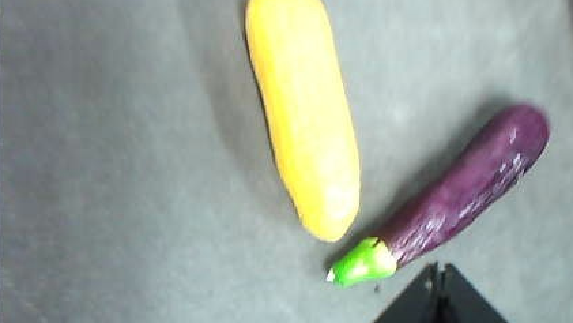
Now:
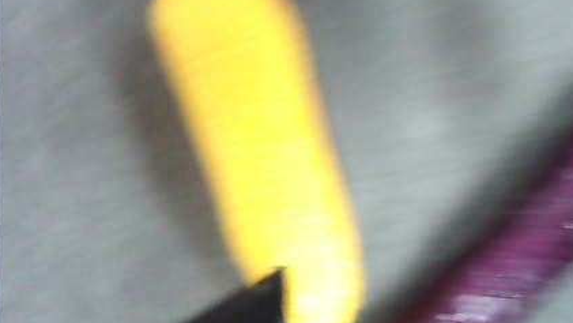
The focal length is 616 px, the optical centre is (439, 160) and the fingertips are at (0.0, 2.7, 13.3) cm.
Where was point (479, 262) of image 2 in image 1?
[440, 185]
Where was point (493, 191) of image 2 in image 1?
[438, 159]
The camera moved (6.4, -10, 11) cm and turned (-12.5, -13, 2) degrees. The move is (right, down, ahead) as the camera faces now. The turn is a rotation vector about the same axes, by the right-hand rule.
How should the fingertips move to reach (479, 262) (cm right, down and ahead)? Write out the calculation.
Same point in image 1: (440, 185)
Lens distortion: small
Corrected for the turn = (440, 185) rotated by (12.5, 13, -2) degrees = (582, 45)
Shift in y = 45 - 262 = -217 px
Pixels from centre = 45 - 160 = -115 px
Depth = (focal length * move down - pixels from centre * move ahead) / shift = (616 * (-10) - (-115) * 11) / (-217) = (-6160 - (-1265)) / (-217) = -4895 / (-217) = 22.6 cm
Right of the camera = (x - centre x) * depth / focal length = (479 - 439) * 22.6 / 616 = 1.5 cm
Down from the camera = (y - centre y) * depth / focal length = (262 - 160) * 22.6 / 616 = 3.7 cm
Offset = (right, down, depth) - fingertips = (1.5, 3.7, 22.6) - (0.0, 2.7, 13.3) = (1.5, 1.0, 9.3) cm
Is that point where the fingertips would close? no
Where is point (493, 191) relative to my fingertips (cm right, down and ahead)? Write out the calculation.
Same point in image 1: (438, 159)
Lens distortion: small
Corrected for the turn = (438, 159) rotated by (12.5, 13, -2) degrees = (580, 17)
Shift in y = 17 - 191 = -174 px
Pixels from centre = 17 - 160 = -143 px
Depth = (focal length * move down - pixels from centre * move ahead) / shift = (616 * (-10) - (-143) * 11) / (-174) = (-6160 - (-1573)) / (-174) = -4587 / (-174) = 26.4 cm
Right of the camera = (x - centre x) * depth / focal length = (493 - 439) * 26.4 / 616 = 2.3 cm
Down from the camera = (y - centre y) * depth / focal length = (191 - 160) * 26.4 / 616 = 1.3 cm
Offset = (right, down, depth) - fingertips = (2.3, 1.3, 26.4) - (0.0, 2.7, 13.3) = (2.3, -1.4, 13.1) cm
Is that point where the fingertips would close? no
